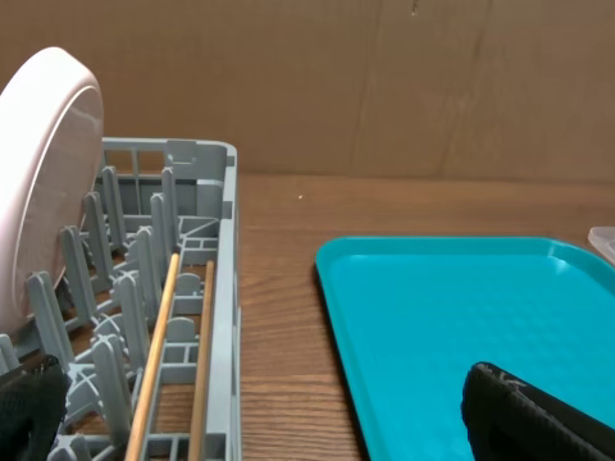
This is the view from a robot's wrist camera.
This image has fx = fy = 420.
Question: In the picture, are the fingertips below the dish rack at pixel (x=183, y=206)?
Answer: Yes.

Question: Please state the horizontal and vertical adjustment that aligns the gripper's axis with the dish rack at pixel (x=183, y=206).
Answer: To center the dish rack at pixel (x=183, y=206) on the tool axis, the gripper moves 8.7 centimetres to the left and 9.8 centimetres down.

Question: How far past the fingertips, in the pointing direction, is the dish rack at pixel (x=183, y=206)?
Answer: 33.5 centimetres forward.

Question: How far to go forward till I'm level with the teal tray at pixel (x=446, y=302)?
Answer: The teal tray at pixel (x=446, y=302): 23.8 centimetres.

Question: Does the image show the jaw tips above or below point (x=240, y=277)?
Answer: In the image, the jaw tips are below point (x=240, y=277).

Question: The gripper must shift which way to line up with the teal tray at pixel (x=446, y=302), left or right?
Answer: Should be right.

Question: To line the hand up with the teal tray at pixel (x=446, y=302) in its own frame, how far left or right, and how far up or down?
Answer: In gripper coordinates, pointing the fingers straight at the teal tray at pixel (x=446, y=302) calls for a shift of 16.3 centimetres to the right and 15.1 centimetres down.

